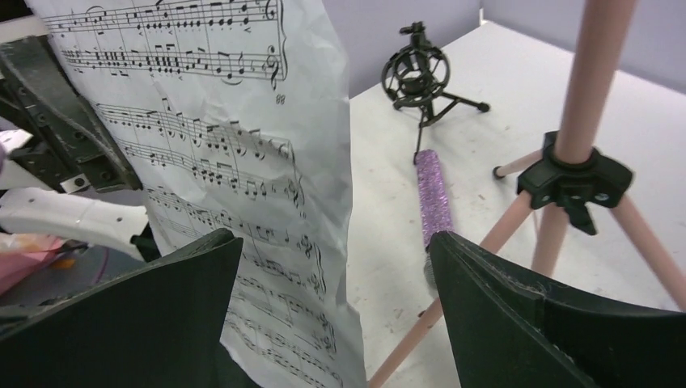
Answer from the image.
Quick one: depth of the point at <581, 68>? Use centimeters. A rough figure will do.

17 cm

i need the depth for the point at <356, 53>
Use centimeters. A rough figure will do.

78 cm

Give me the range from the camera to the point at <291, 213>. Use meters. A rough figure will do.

0.13 m

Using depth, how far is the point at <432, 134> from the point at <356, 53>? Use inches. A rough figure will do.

11 in

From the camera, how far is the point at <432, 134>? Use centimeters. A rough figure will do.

65 cm

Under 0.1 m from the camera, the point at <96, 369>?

yes

